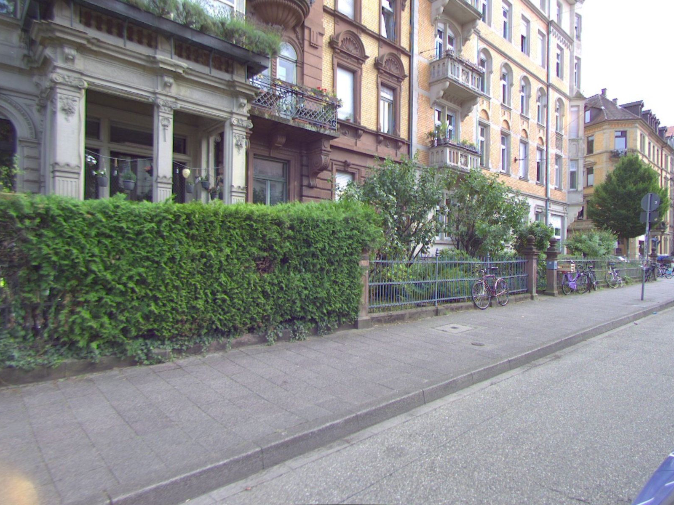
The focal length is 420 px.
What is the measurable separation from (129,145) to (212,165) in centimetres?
205

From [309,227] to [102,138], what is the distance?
6594 millimetres

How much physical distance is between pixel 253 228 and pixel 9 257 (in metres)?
2.74

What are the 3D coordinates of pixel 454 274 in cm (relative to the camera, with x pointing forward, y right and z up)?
(1029, 291, -51)

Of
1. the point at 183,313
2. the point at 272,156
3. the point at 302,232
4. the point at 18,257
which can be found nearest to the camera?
the point at 18,257

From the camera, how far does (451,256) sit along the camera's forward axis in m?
11.5

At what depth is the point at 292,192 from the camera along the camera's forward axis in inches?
547

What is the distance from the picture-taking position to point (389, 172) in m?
10.8

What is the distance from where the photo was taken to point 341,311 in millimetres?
7153

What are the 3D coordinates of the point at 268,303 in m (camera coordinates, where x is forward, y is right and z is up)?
(6.23, -1.01, -0.72)

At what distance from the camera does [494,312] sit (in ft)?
31.5

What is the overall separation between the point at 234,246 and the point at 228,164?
5034 mm

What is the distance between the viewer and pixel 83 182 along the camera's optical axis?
8204 millimetres

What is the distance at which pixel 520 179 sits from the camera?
24942 mm

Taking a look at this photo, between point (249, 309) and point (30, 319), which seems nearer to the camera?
point (30, 319)

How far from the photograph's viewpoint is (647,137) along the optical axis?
150ft

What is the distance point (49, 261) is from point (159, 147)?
5.19 m

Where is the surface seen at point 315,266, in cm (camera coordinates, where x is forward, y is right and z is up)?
(669, -34, -21)

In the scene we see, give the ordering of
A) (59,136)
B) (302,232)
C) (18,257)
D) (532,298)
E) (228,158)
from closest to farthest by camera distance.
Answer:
(18,257) → (302,232) → (59,136) → (228,158) → (532,298)

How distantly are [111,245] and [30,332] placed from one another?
1657 mm

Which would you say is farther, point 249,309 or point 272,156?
point 272,156

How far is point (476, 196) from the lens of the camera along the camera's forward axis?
12134 millimetres

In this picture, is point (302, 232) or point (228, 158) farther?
point (228, 158)
